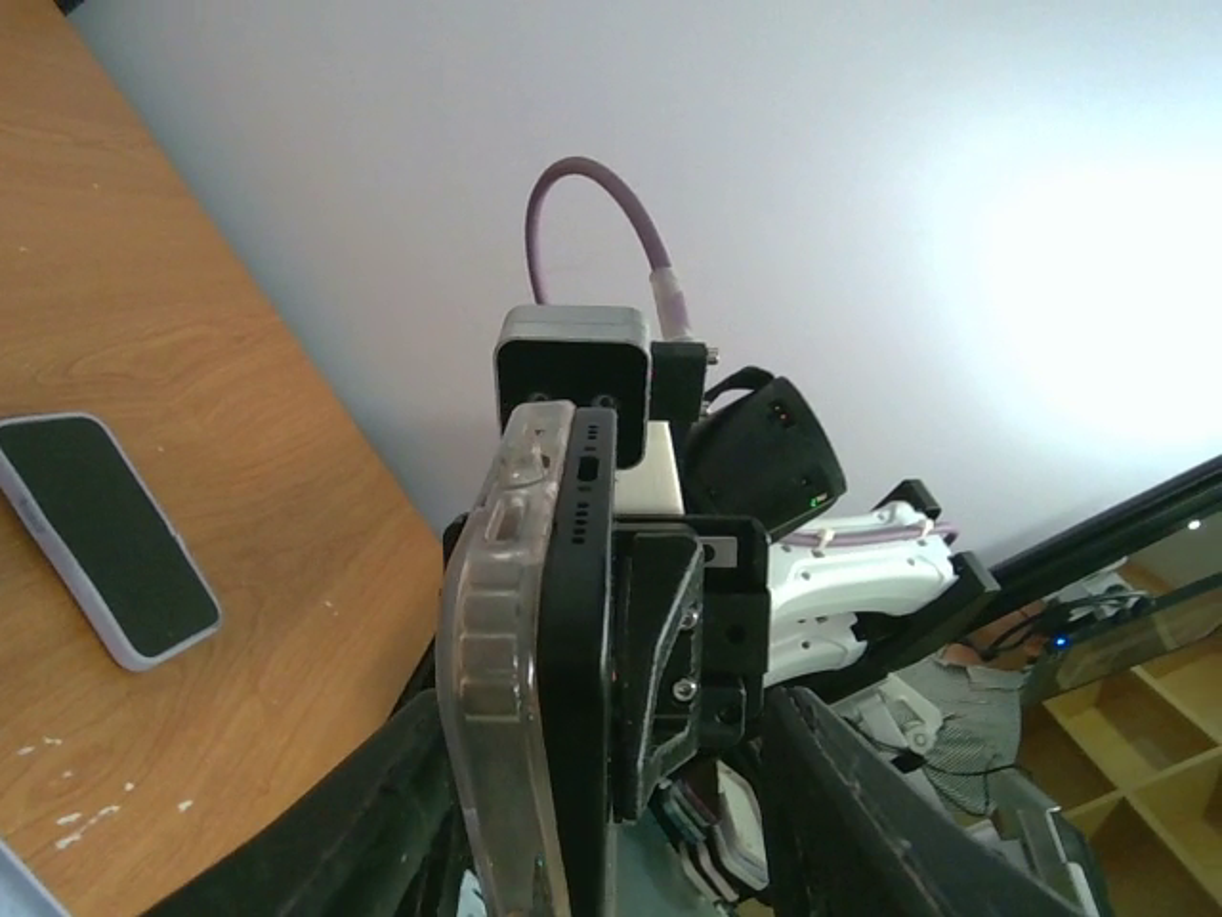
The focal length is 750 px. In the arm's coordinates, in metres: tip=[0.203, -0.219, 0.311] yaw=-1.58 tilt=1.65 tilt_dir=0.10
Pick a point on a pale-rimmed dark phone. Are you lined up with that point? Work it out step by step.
Pale-rimmed dark phone: pixel (105, 541)
Going straight down, the gripper lands: below the image
Gap right in the image ~ -0.069 m
Gap up in the image ~ 0.290 m
Image right, in the arm's axes = (cos(yaw), sin(yaw)) = (cos(-1.58), sin(-1.58)) = (-0.009, -1.000)
Image up, in the arm's axes = (-sin(yaw), cos(yaw)) = (1.000, -0.009)
Move = gap right * image right + gap up * image up = -0.069 * (-0.009, -1.000) + 0.290 * (1.000, -0.009) = (0.291, 0.066) m
Target = tip + move = (0.203, -0.219) + (0.291, 0.066) = (0.494, -0.153) m
Length of the move = sqrt(0.291**2 + 0.066**2) = 0.298 m
Lined up (within 0.02 m)? 0.298 >= 0.02, so no
